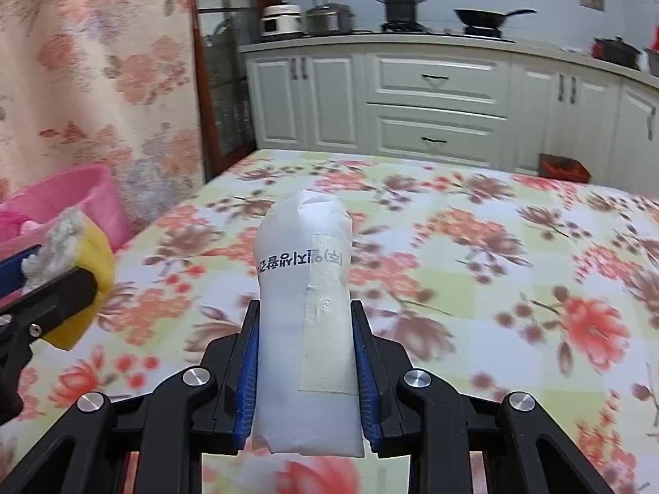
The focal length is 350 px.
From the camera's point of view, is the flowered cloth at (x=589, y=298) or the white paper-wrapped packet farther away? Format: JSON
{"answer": "flowered cloth"}

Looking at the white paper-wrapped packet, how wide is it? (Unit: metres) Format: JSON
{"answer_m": 0.027}

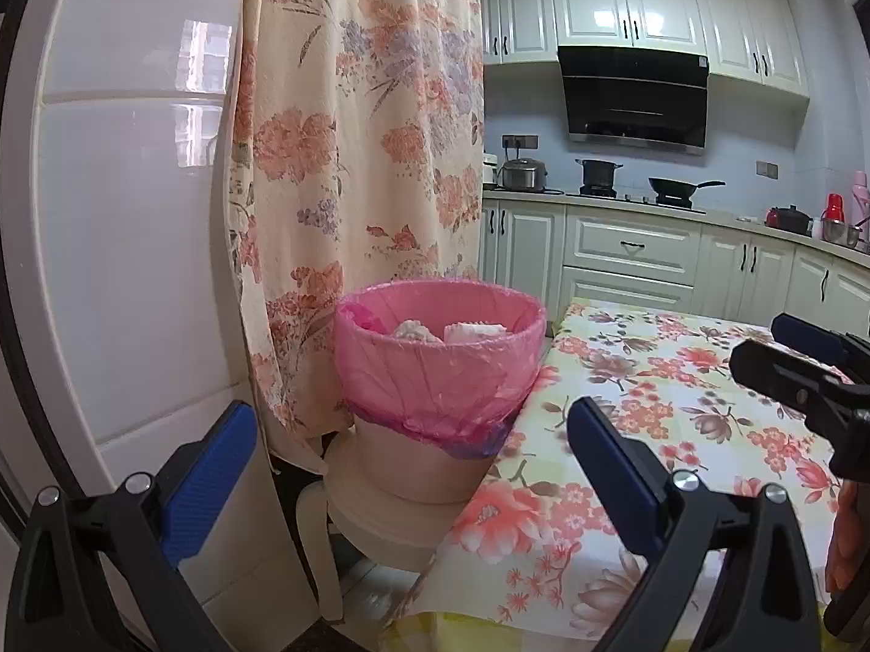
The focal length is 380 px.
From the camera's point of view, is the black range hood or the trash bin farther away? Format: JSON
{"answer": "black range hood"}

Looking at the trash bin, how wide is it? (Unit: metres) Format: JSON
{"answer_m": 0.187}

